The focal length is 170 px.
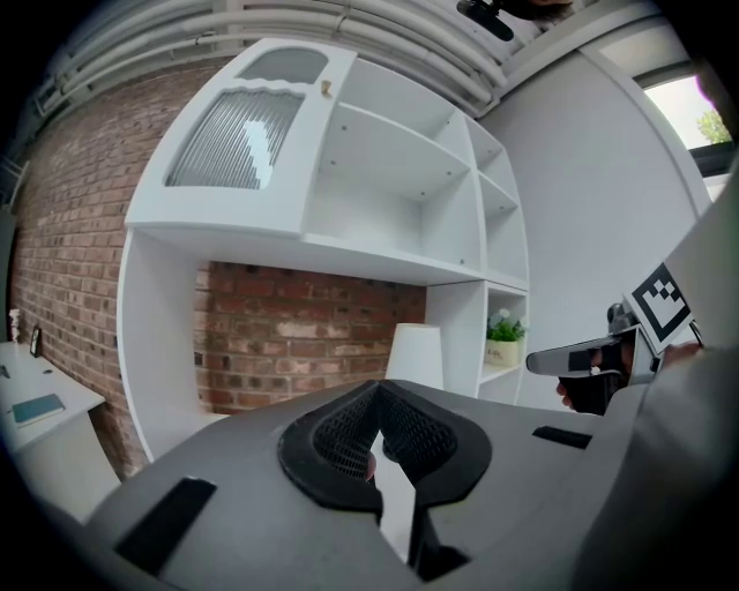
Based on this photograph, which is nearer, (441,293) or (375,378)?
(441,293)

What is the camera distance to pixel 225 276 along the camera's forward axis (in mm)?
418

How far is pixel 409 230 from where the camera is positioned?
1.912ft

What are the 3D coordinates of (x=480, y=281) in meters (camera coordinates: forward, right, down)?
(0.392, 0.262, -0.033)

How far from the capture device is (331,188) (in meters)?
0.481

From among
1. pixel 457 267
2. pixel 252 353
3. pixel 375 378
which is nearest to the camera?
pixel 457 267

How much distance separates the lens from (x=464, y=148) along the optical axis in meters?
0.410

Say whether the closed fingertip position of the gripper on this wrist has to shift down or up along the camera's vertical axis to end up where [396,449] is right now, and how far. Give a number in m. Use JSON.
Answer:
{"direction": "down", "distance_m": 0.037}

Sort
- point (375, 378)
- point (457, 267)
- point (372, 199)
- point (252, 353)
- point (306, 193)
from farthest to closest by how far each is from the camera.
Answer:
point (375, 378) → point (372, 199) → point (252, 353) → point (457, 267) → point (306, 193)

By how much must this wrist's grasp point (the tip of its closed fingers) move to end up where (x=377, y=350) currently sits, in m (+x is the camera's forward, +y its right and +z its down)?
(0.482, 0.002, 0.142)

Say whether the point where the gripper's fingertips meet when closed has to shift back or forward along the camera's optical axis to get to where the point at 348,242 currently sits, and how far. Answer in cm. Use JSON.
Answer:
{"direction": "forward", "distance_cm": 14.1}

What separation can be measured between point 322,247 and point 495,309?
2.129 feet

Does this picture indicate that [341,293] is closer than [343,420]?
No

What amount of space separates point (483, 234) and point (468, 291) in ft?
0.493

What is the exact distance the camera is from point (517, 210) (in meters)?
0.506

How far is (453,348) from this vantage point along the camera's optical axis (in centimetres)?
45.2

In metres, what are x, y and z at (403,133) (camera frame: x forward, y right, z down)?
(0.317, 0.068, -0.373)

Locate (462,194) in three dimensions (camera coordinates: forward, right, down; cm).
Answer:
(42.9, 25.1, -28.5)

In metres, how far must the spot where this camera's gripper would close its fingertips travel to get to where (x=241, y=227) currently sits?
0.234

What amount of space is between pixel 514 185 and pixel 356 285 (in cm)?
73.0

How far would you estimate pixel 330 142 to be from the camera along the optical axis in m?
0.351

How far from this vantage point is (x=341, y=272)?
1.482 ft

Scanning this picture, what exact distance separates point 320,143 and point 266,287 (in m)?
0.402

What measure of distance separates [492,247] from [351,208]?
0.561 m

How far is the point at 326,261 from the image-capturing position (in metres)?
0.334

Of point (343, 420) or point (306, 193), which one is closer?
point (343, 420)

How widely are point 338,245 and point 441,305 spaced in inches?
15.16
